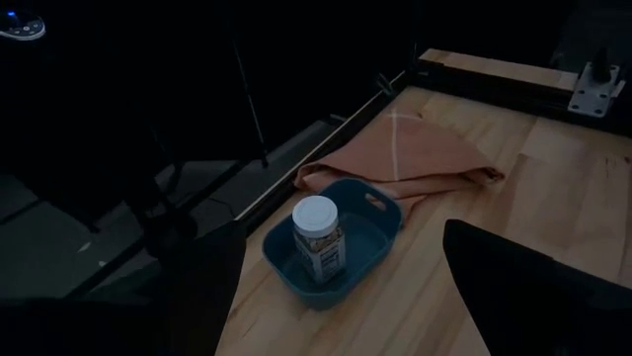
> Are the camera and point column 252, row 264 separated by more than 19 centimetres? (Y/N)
Y
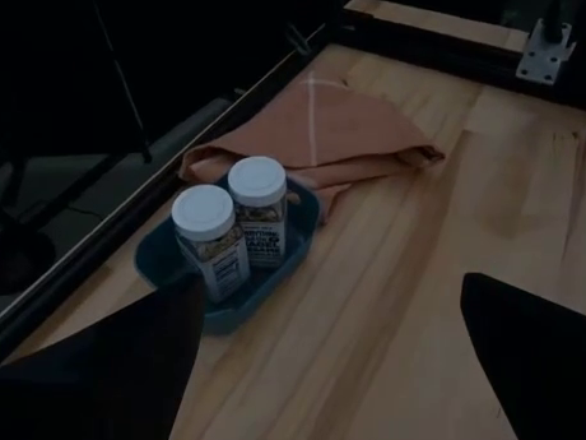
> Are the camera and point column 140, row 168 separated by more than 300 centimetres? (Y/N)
N
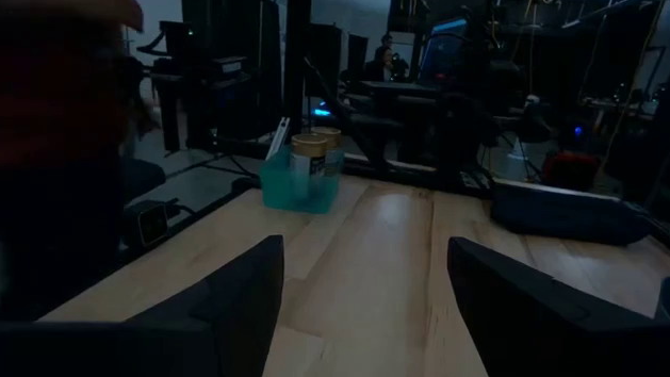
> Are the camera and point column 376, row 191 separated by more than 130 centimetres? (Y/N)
N
